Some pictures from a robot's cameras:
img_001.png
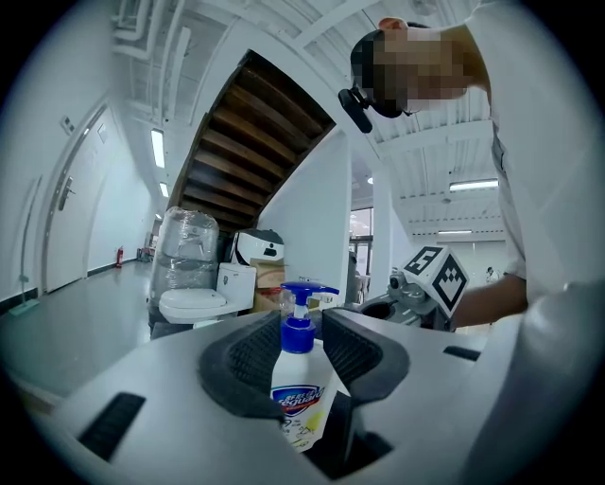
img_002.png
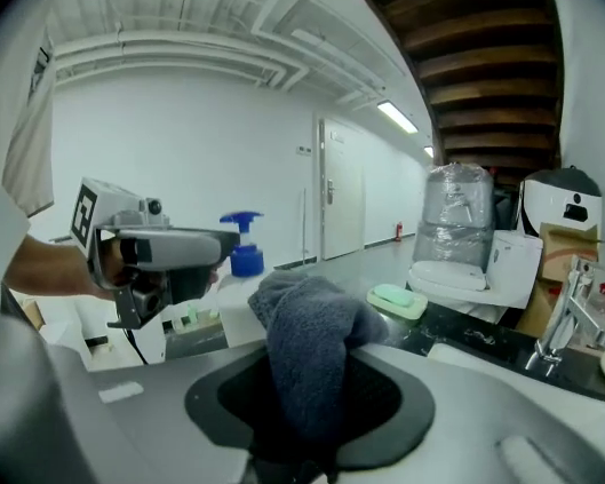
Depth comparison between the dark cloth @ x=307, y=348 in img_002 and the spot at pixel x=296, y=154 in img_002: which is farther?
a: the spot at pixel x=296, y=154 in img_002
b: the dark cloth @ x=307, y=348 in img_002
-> a: the spot at pixel x=296, y=154 in img_002
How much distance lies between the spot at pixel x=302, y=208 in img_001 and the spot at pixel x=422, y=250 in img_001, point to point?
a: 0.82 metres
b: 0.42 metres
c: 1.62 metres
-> c: 1.62 metres
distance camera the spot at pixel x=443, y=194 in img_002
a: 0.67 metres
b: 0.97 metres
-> b: 0.97 metres
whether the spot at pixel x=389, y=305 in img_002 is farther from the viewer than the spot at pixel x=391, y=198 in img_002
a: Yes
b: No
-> b: No
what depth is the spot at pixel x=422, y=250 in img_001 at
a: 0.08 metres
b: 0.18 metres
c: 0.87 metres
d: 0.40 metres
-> b: 0.18 metres
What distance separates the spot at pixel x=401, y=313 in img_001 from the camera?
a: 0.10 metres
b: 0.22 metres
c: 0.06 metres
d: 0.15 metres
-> d: 0.15 metres
